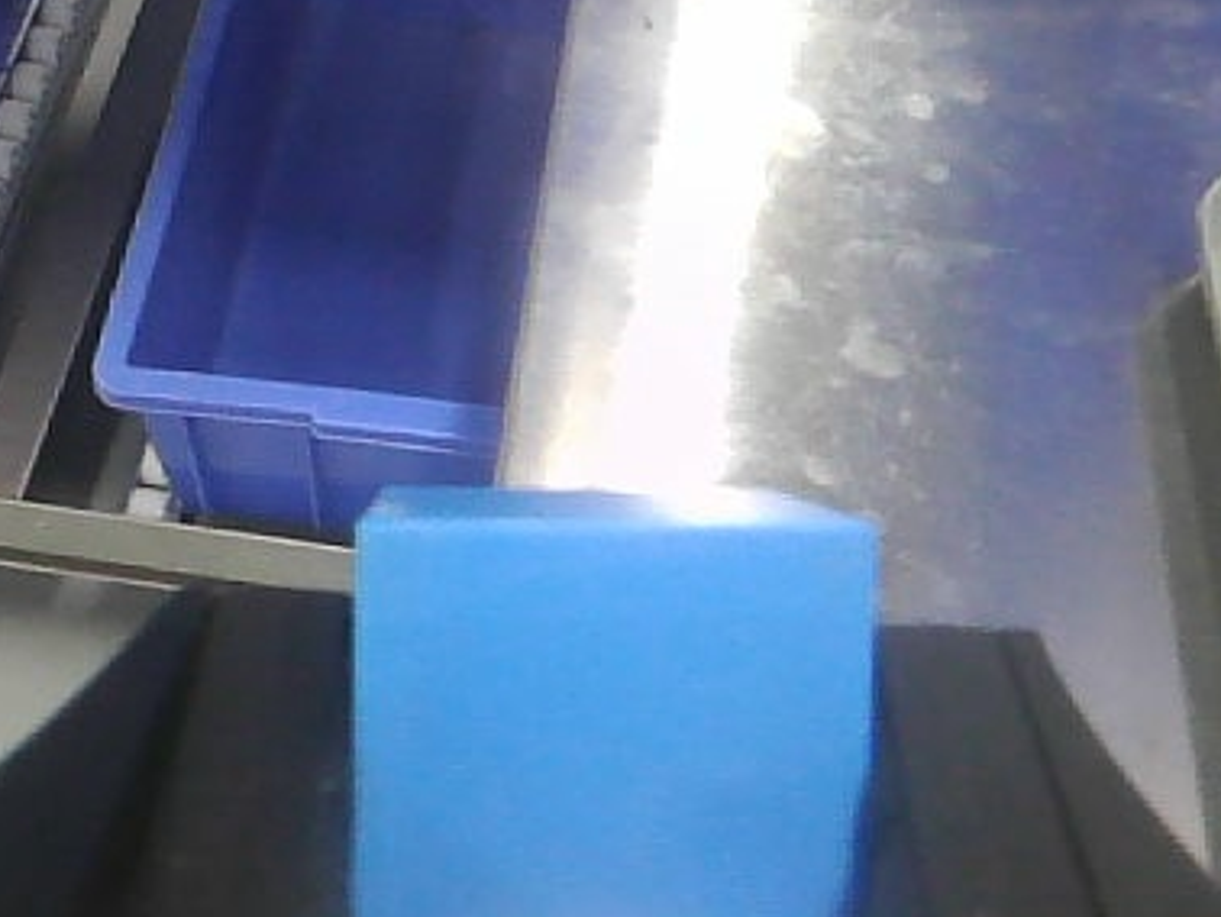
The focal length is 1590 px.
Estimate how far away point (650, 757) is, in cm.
10.0
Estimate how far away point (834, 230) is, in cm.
36.9
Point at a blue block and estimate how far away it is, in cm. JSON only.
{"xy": [618, 689], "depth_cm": 10.0}
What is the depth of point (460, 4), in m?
1.261
